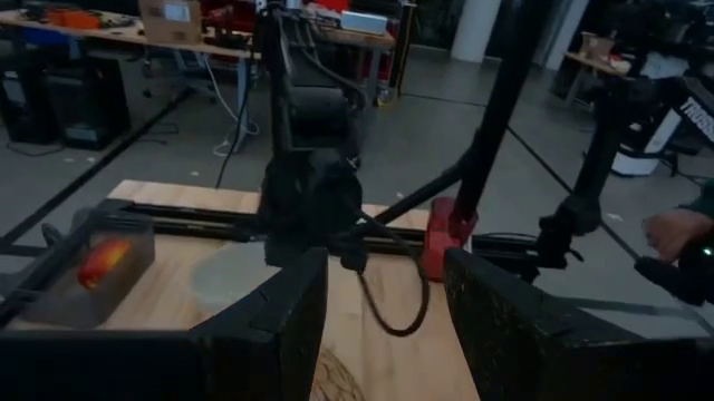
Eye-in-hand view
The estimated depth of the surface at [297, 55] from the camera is 47 centimeters.
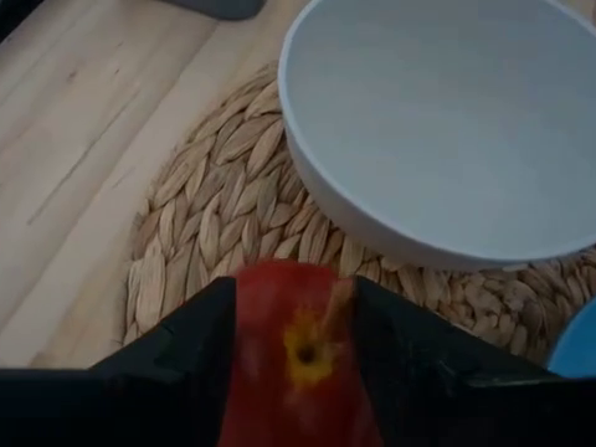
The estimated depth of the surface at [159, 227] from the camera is 21 centimeters.
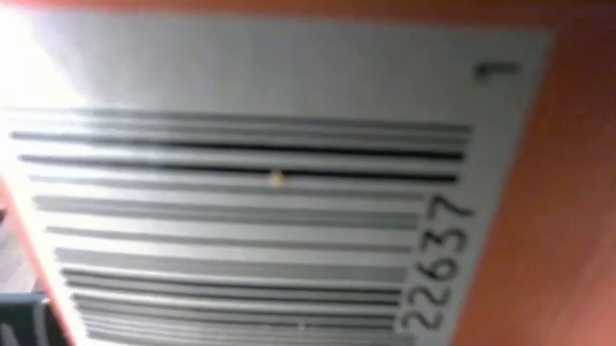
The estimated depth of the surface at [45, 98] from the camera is 2 centimeters.
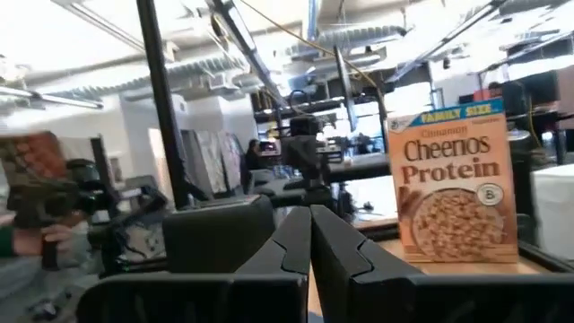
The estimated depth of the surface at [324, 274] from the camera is 8 centimeters.
